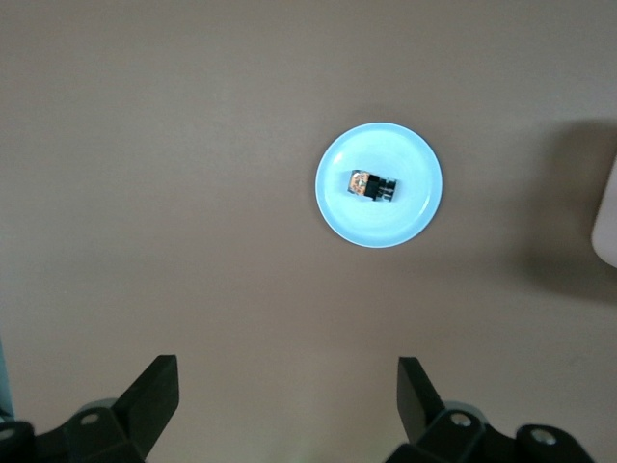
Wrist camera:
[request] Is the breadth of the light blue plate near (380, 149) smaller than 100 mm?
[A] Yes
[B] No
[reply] B
